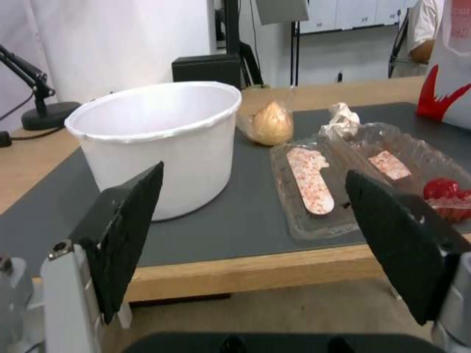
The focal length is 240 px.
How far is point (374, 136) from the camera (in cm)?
39.5
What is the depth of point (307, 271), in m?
0.238
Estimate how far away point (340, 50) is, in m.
2.897
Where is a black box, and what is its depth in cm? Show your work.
Pixel: (208, 67)
Edge pixels: (172, 71), (240, 71)
Apparent size = 240 - 172 = 68 px
Actual size: about 19.7 cm
Depth = focal length * actual size / apparent size = 240 * 19.7 / 68 = 69.5 cm
